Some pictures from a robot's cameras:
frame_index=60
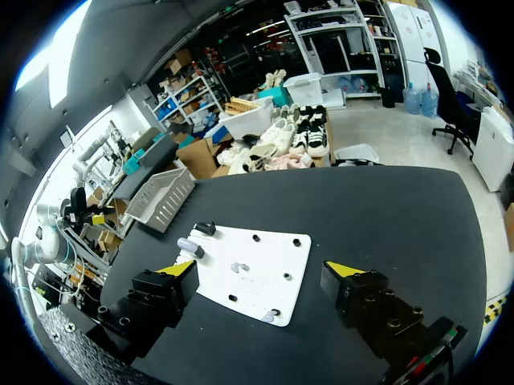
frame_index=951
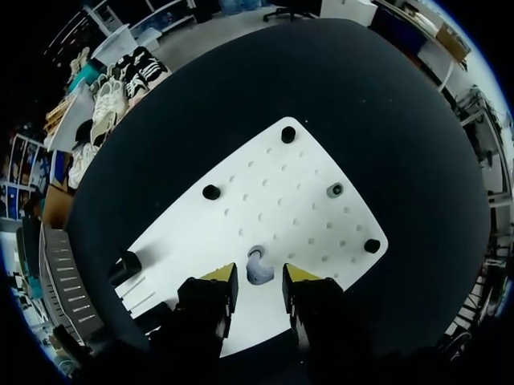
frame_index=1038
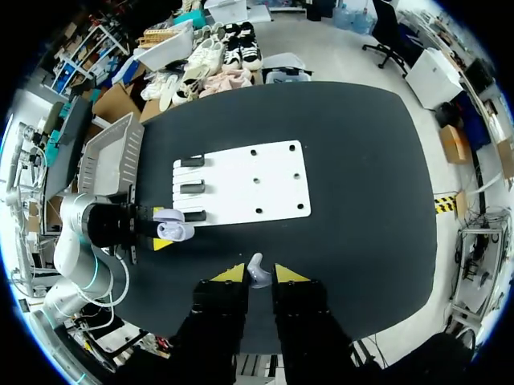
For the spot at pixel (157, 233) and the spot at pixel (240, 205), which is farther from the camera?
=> the spot at pixel (240, 205)
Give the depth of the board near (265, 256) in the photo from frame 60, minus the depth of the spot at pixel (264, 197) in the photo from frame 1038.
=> -48mm
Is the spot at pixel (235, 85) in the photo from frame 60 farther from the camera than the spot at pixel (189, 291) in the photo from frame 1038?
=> yes
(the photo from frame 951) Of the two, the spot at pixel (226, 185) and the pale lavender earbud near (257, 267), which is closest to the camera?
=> the pale lavender earbud near (257, 267)
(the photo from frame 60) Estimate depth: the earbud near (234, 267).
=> approximately 259mm
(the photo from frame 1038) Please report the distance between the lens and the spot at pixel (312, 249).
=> approximately 319mm
